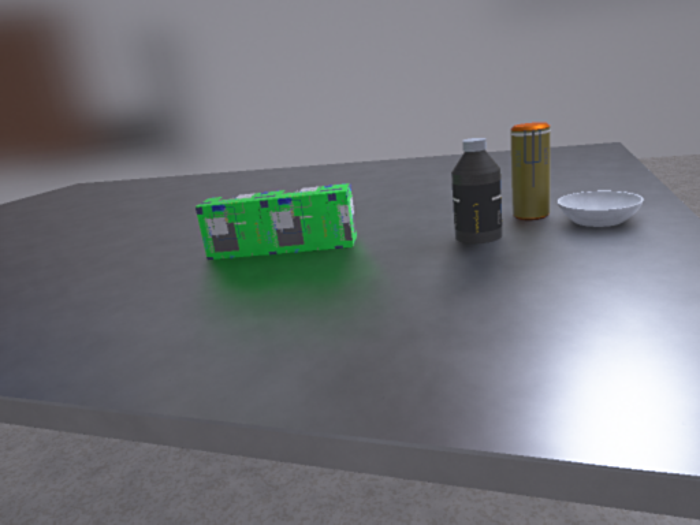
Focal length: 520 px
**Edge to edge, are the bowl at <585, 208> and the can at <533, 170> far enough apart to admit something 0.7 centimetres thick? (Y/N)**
Y

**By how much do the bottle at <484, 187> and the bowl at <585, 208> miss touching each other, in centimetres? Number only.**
8.3

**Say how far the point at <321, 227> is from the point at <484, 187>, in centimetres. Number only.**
22.8

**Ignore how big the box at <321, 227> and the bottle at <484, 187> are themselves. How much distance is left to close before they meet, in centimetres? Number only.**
14.3

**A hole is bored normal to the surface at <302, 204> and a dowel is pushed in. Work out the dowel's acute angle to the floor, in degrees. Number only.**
0

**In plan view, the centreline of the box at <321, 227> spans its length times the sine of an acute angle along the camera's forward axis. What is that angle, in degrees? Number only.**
6

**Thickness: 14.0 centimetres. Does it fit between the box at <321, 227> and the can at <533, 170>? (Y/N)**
Y

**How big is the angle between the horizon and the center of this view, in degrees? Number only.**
19

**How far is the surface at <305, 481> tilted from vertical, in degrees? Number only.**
90

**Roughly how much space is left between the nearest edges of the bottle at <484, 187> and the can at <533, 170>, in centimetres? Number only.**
5.7

